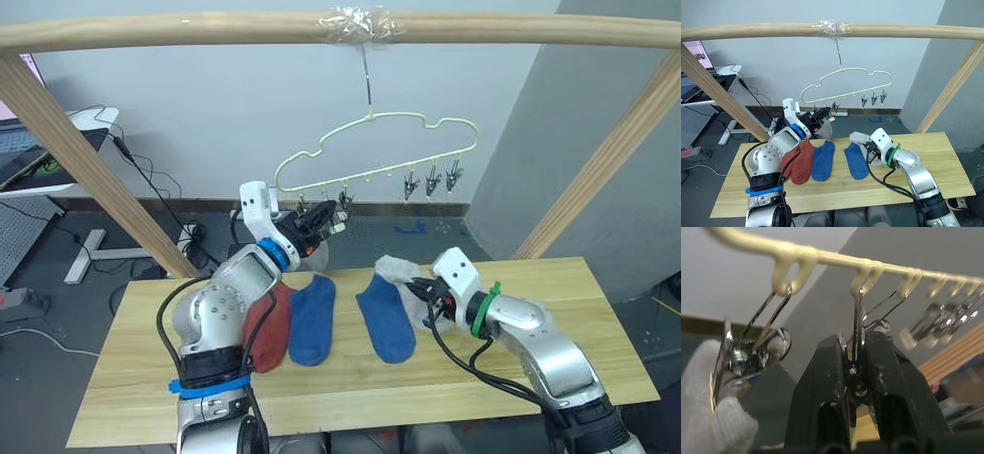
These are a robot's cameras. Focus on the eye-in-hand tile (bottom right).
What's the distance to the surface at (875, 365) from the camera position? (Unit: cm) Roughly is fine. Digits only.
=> 7
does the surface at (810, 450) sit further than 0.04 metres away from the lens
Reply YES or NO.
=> YES.
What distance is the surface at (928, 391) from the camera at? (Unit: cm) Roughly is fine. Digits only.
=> 7
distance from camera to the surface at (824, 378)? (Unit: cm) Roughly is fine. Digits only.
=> 7
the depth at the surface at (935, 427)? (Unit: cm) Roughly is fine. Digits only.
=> 6
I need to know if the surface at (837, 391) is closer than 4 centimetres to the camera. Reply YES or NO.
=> NO.
